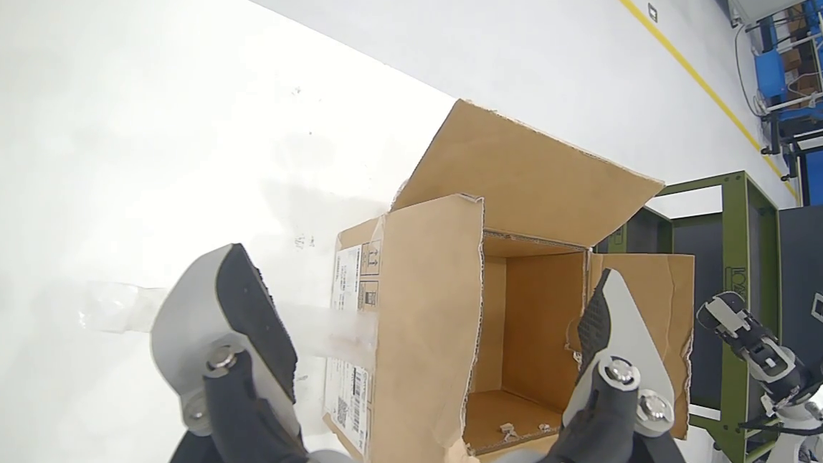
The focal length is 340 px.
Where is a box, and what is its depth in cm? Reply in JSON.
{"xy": [474, 275], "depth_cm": 21.5}
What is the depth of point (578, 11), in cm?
186.2
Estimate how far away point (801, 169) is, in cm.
439.5
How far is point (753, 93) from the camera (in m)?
3.773
